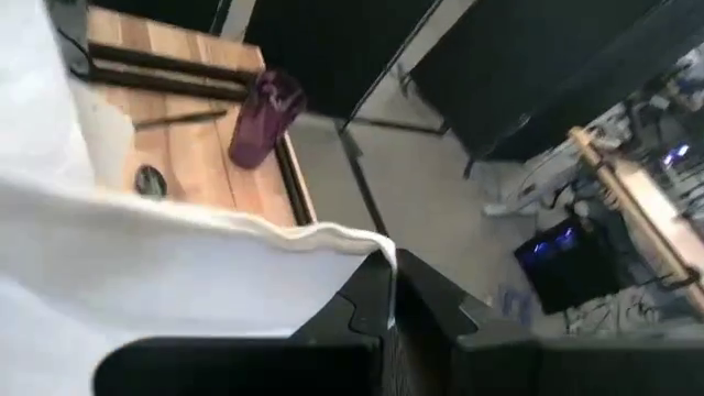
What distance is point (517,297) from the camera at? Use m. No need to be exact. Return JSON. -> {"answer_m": 2.17}
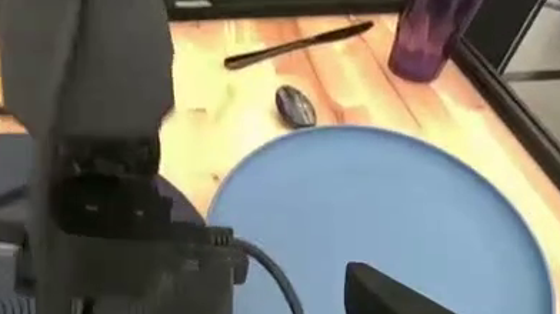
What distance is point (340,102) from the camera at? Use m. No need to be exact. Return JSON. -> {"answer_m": 0.52}
